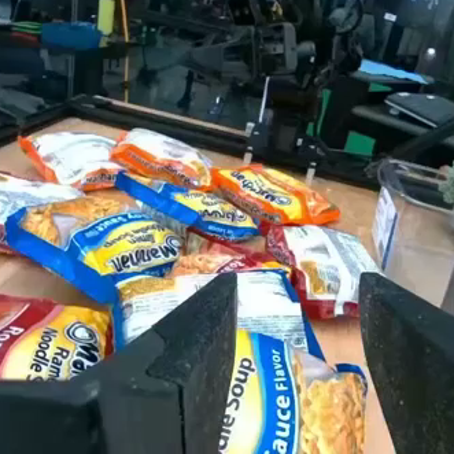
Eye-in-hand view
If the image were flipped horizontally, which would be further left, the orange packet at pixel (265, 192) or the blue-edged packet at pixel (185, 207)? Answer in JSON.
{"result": "the orange packet"}
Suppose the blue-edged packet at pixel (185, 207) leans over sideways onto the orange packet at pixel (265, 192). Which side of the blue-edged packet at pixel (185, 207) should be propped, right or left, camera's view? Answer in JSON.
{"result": "right"}
